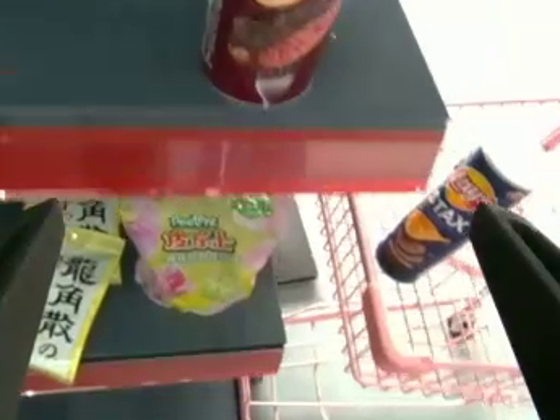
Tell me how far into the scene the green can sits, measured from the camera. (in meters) no green can in this image
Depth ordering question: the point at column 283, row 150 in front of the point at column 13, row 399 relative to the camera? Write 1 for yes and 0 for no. 0
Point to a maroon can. column 273, row 18
